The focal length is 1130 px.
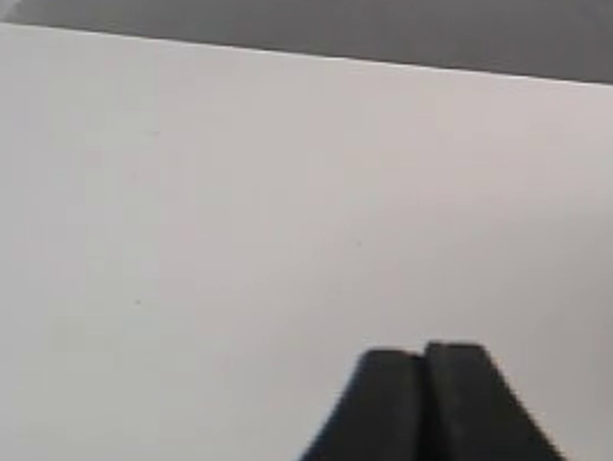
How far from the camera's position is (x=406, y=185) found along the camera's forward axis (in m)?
0.55

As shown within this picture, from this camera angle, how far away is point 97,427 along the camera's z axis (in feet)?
1.35

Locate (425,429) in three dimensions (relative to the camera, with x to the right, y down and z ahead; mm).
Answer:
(10, 17, 99)

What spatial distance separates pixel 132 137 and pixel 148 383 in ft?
0.64

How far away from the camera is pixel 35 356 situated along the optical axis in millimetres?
446

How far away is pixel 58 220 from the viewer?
1.726ft

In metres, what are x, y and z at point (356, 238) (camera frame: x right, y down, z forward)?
(0.022, 0.004, 0.512)

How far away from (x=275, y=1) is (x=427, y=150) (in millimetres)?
341

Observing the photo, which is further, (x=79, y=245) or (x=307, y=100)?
(x=307, y=100)

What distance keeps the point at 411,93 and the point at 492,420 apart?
548mm

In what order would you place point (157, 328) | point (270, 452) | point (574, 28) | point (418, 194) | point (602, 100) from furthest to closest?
point (574, 28)
point (602, 100)
point (418, 194)
point (157, 328)
point (270, 452)

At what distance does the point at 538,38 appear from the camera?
2.799 ft

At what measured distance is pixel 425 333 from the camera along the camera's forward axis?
45.1 centimetres

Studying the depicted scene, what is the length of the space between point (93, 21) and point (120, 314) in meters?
0.51

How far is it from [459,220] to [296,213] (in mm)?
76

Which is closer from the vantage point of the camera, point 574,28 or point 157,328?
point 157,328

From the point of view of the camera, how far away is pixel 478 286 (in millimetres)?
480

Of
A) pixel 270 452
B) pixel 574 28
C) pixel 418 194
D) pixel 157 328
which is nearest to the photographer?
pixel 270 452

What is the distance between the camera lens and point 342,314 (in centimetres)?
46.3

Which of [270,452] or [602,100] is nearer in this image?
[270,452]

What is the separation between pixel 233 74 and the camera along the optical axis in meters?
0.66

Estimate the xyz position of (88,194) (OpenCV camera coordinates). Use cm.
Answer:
(-10.2, -1.7, 54.5)

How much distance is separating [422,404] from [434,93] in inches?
21.52
